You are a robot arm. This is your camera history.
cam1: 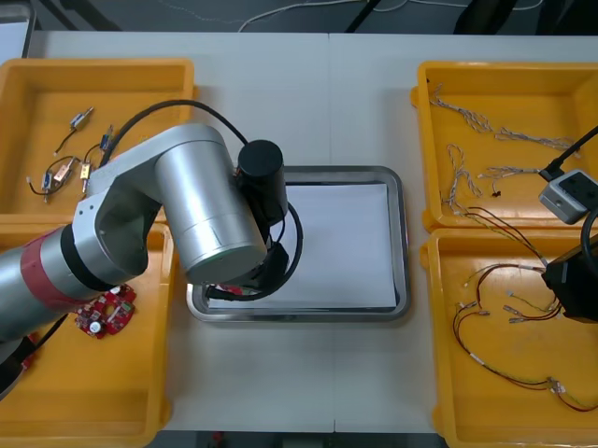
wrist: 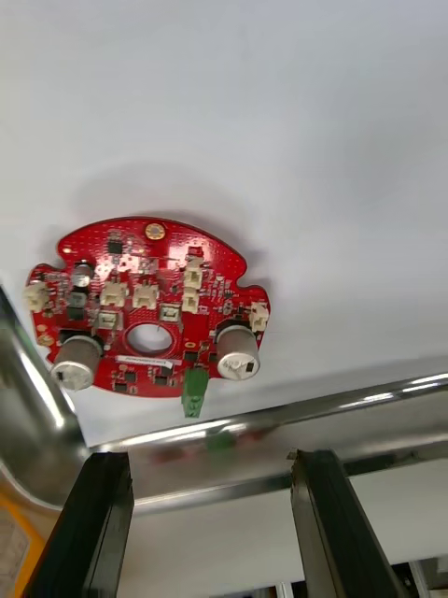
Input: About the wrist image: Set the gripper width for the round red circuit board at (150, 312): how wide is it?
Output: 9.1 centimetres
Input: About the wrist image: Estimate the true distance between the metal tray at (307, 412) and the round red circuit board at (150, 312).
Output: 9.0 centimetres
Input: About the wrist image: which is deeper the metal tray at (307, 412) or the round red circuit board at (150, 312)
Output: the metal tray
